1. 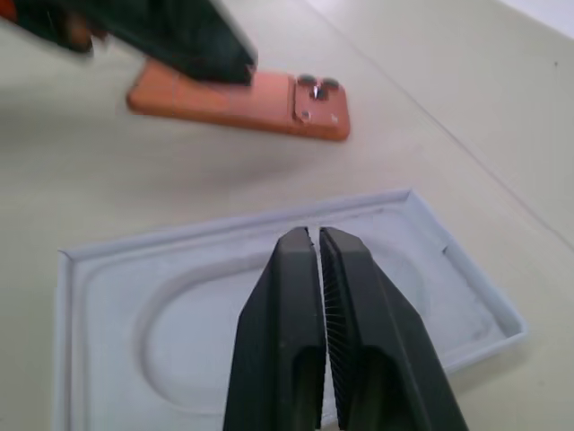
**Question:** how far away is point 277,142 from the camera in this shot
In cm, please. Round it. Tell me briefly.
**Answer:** The image puts point 277,142 at a depth of 26 cm.

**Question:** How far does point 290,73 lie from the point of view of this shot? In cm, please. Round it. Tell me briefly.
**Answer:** The z-distance from the camera to point 290,73 is 33 cm.

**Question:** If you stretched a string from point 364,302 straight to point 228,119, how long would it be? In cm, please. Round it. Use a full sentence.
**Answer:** Point 228,119 lies at a distance from point 364,302 of about 20 cm.

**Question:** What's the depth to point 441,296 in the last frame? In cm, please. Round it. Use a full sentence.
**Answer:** The camera sees point 441,296 in the last frame at a depth of 17 cm.

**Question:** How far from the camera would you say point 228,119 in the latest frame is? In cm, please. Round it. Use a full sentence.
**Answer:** The distance between the lens and point 228,119 in the latest frame is 24 cm.

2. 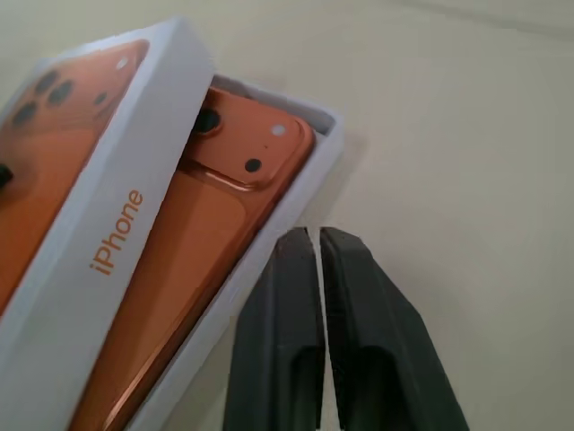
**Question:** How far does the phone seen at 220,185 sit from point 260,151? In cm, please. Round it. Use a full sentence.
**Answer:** The segment joining point 260,151 and the phone seen at 220,185 has a length of 2 cm.

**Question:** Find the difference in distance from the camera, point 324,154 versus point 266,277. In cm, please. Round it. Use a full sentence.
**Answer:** Taking point 266,277 as the reference, point 324,154 is farther away by 8 cm.

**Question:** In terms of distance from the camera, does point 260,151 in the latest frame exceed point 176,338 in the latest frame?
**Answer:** yes

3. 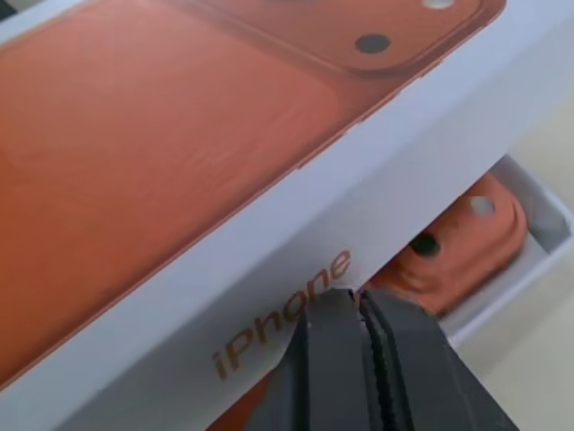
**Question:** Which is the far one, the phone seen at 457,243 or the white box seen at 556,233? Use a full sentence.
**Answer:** Given the phone seen at 457,243 and the white box seen at 556,233, the farther one from the lens is the white box.

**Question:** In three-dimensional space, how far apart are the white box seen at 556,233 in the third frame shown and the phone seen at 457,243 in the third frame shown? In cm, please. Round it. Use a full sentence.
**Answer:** Between the white box seen at 556,233 in the third frame shown and the phone seen at 457,243 in the third frame shown, the distance is 4 cm.

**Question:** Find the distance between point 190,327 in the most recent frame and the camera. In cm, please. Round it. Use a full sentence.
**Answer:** The image puts point 190,327 in the most recent frame at a depth of 8 cm.

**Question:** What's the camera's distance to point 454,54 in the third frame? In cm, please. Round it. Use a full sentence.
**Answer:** The depth of point 454,54 in the third frame is 11 cm.

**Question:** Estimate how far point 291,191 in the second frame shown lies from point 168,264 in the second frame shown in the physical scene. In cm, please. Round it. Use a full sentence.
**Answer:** Point 168,264 in the second frame shown and point 291,191 in the second frame shown sit about 5 cm from each other.

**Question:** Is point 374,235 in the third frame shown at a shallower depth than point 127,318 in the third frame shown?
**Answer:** no

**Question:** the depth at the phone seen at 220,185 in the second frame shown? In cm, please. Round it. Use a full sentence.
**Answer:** From the look of it, the phone seen at 220,185 in the second frame shown is 14 cm from the camera.

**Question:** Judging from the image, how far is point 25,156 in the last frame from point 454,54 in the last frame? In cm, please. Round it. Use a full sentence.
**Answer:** The direct distance between point 25,156 in the last frame and point 454,54 in the last frame works out to 8 cm.

